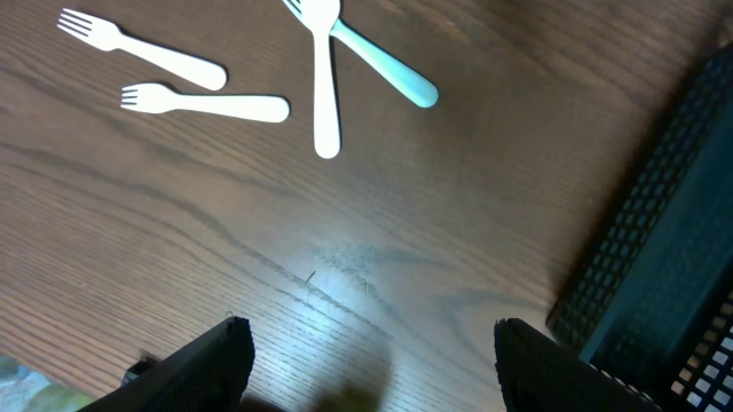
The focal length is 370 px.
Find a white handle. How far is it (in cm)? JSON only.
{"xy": [406, 79], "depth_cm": 32.1}
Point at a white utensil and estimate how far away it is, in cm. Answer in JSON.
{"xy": [95, 30], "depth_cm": 34.1}
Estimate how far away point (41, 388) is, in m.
0.367
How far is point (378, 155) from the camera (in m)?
0.327
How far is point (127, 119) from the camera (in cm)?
34.4
